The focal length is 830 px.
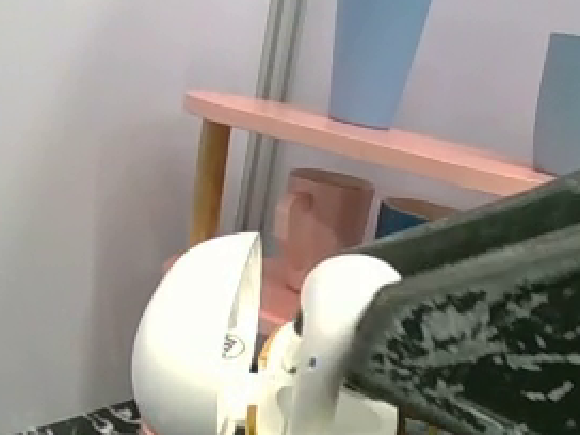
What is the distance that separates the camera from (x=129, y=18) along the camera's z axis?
821 mm

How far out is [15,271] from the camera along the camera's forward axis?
792 millimetres

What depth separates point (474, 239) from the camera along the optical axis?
126mm

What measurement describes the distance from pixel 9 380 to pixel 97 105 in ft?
0.92

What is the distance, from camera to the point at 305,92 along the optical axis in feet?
3.23

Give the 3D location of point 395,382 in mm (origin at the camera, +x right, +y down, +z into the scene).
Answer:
(12, 19, 93)

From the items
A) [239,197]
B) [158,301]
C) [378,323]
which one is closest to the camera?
[378,323]

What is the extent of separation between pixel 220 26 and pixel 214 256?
2.691 ft

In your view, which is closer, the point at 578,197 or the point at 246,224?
the point at 578,197

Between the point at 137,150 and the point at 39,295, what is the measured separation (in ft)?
0.58

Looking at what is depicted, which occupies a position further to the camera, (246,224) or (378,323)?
(246,224)

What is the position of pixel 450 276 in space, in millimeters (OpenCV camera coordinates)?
(19, 7, 95)

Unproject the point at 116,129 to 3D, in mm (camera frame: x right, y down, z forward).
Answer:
(-169, -84, 843)

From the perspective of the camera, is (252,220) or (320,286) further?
(252,220)

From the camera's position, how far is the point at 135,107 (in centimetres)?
85.6

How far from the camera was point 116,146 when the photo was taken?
848mm

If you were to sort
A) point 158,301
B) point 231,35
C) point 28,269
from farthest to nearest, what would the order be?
point 231,35 → point 28,269 → point 158,301

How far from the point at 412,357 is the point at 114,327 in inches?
33.54

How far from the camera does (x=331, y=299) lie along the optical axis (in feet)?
0.35

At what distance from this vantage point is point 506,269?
0.10 m

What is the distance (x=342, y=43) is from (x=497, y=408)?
0.72 meters

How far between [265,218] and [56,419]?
33.4cm

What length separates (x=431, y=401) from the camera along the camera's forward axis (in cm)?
9.4
